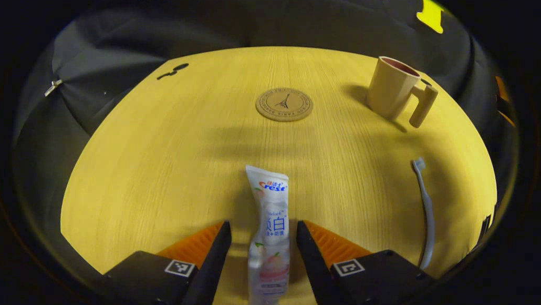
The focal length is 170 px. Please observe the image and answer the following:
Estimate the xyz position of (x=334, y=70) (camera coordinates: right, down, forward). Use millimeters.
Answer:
(153, -219, 332)

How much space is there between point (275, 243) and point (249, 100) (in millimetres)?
230

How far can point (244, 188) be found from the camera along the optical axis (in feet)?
0.545

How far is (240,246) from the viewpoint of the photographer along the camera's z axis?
0.420 ft

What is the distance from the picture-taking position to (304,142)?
7.95 inches

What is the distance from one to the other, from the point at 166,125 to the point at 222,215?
0.605 feet

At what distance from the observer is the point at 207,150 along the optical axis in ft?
0.643

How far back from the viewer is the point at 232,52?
0.412 metres

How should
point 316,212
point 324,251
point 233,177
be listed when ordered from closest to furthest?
point 324,251, point 316,212, point 233,177

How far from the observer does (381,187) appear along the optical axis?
15.8cm

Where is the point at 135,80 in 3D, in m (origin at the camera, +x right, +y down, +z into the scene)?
(-0.492, -0.303, 0.410)

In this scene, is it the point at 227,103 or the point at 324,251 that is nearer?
the point at 324,251

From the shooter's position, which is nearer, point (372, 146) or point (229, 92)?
point (372, 146)

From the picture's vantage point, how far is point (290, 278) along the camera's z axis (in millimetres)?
108

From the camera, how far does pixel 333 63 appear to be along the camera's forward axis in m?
0.359

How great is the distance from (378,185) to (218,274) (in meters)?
0.184

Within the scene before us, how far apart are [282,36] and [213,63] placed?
234 mm

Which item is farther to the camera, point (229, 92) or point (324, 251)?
point (229, 92)

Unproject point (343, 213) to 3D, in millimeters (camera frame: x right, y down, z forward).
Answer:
(72, 68, 144)

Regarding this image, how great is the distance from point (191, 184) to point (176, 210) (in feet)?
0.123

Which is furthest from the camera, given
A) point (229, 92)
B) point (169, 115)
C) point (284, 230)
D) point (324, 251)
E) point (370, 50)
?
point (370, 50)

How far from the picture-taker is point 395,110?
0.214m

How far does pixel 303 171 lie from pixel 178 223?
0.477 ft
